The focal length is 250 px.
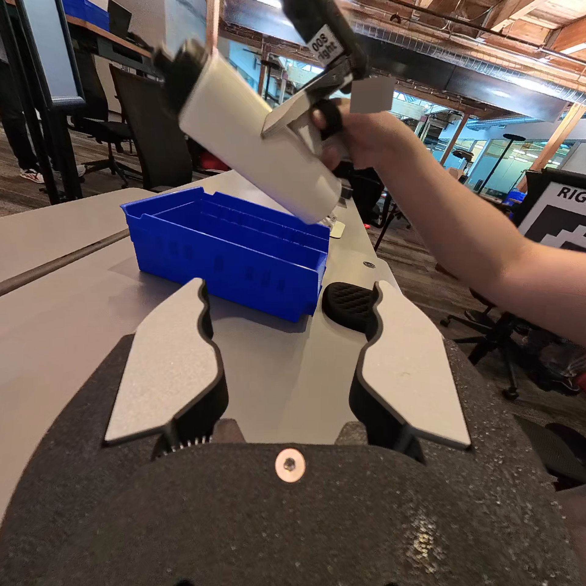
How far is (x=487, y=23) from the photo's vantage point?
4030 mm

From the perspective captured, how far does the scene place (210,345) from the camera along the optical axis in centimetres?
8.3

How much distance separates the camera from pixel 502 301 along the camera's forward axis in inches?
12.55

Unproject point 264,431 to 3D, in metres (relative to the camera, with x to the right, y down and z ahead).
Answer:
(-0.027, 0.133, 0.237)

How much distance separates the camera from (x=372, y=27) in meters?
4.142

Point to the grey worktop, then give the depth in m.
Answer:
[63,317], 0.284 m

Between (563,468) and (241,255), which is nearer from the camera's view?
(241,255)

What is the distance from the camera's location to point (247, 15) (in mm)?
4490

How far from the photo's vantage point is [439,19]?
160.35 inches

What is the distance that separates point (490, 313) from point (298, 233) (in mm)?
2616

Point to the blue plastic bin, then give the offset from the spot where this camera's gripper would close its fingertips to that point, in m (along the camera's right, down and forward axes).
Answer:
(228, 253), offset (-0.086, -0.045, 0.185)

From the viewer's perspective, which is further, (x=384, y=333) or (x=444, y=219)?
(x=444, y=219)

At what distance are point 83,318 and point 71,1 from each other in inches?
91.94

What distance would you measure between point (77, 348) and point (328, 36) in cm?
42.8

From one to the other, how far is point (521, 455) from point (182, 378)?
8.6 cm

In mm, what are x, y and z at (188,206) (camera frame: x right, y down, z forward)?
(-202, -168, 477)

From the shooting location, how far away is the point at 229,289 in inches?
14.49

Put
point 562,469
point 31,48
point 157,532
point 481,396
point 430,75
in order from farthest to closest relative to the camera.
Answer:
1. point 430,75
2. point 31,48
3. point 562,469
4. point 481,396
5. point 157,532

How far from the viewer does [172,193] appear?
42.7cm
